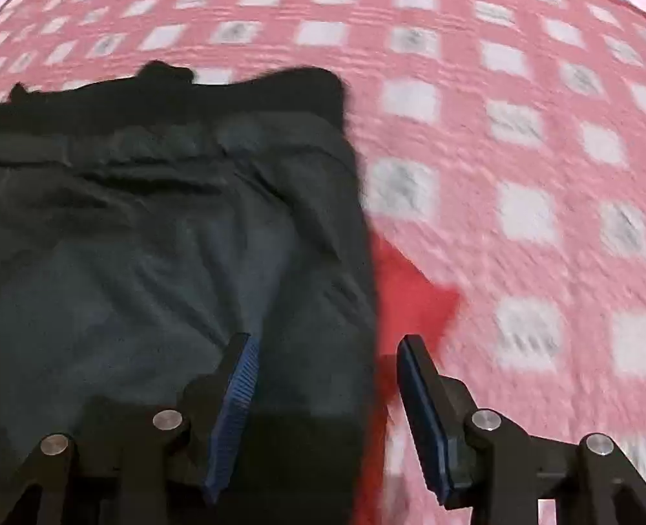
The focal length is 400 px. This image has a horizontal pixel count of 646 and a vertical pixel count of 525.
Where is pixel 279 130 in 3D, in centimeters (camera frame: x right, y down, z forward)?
(-1.9, -5.8, 16.8)

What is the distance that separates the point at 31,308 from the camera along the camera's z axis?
13.2 centimetres

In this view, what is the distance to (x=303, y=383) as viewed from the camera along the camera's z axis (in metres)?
0.128

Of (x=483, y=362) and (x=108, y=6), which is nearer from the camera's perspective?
(x=483, y=362)

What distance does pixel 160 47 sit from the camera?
30.8 centimetres

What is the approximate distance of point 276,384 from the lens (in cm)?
12.7

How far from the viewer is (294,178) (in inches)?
6.18

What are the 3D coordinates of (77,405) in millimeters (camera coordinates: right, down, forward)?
(-92, 55, 122)

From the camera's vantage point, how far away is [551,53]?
28.3 cm

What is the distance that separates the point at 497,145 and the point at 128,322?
0.779 ft

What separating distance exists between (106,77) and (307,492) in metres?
0.360

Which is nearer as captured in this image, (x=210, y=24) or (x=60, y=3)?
(x=210, y=24)

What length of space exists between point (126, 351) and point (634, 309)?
0.267 m

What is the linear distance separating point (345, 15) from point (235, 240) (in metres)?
0.272

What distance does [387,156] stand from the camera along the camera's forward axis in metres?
0.237

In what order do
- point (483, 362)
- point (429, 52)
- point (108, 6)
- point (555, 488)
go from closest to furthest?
point (555, 488)
point (483, 362)
point (429, 52)
point (108, 6)

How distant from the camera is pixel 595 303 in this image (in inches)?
7.53

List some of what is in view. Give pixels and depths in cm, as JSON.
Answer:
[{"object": "jacket", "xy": [108, 257], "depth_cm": 14.2}, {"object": "blanket", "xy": [567, 115], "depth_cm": 25.1}]
